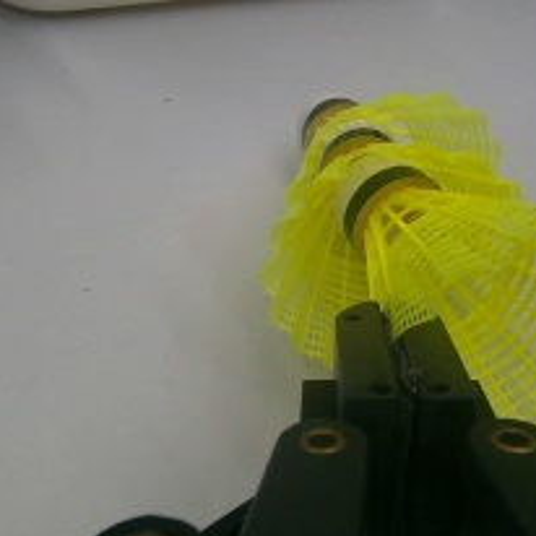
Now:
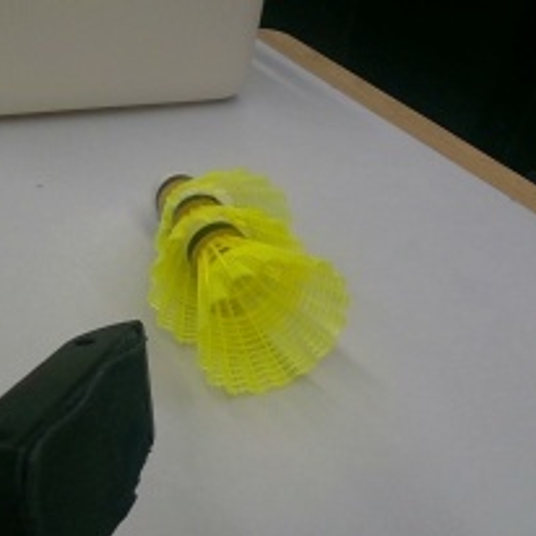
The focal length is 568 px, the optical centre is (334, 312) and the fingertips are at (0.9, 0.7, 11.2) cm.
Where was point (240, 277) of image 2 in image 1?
[449, 260]
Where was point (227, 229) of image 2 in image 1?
[412, 179]
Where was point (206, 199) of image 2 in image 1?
[374, 135]
